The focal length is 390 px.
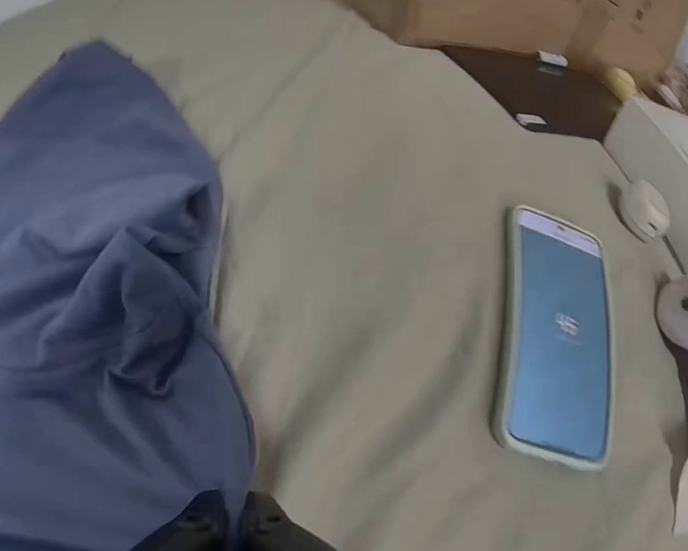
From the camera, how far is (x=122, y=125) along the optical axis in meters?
0.241

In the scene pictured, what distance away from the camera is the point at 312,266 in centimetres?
20.6

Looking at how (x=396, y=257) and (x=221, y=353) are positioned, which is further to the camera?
(x=396, y=257)

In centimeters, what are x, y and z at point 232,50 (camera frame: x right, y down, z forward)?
(-9.4, -22.7, 33.9)

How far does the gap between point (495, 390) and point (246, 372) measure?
0.406 ft

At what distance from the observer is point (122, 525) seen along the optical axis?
0.391 feet

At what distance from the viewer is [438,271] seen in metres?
0.217

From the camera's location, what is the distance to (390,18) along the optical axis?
38.9cm

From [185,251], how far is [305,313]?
2.85 inches

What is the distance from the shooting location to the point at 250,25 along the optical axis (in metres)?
0.384

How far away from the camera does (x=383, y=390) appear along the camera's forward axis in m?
0.175

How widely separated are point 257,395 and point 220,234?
9.5 centimetres

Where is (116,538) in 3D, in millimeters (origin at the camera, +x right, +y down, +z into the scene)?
(-89, 110, 115)

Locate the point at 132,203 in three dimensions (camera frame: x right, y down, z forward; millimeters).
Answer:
(-119, -46, 201)

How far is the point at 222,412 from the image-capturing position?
0.157 meters

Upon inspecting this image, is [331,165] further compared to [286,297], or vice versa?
[331,165]

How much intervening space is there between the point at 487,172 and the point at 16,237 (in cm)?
32.2

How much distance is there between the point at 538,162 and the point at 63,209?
0.349 metres

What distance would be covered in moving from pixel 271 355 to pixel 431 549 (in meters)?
0.115

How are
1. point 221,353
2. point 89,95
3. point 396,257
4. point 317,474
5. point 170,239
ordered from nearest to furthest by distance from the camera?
point 317,474
point 221,353
point 170,239
point 396,257
point 89,95

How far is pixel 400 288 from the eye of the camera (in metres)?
0.207

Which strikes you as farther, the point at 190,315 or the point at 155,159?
the point at 155,159

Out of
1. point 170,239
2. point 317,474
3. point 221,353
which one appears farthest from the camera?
point 170,239
